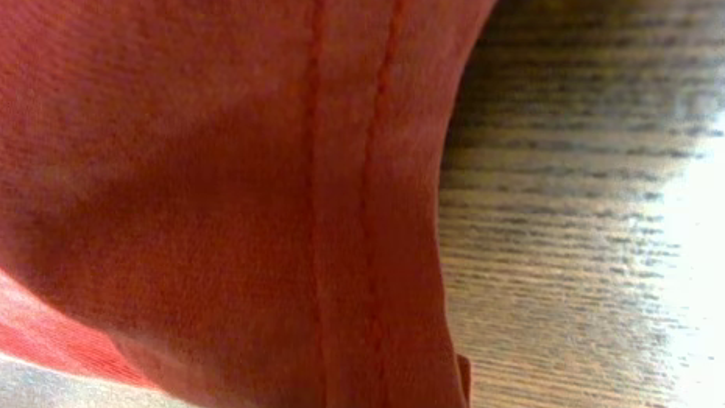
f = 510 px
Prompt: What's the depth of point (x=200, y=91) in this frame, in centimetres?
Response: 5.5

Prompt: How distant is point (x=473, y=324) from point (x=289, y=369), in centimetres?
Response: 3.1

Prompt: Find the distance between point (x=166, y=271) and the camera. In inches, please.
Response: 2.5

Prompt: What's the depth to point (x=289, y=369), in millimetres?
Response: 67

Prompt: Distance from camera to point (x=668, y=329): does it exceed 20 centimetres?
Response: No

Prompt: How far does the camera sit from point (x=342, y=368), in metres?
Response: 0.065

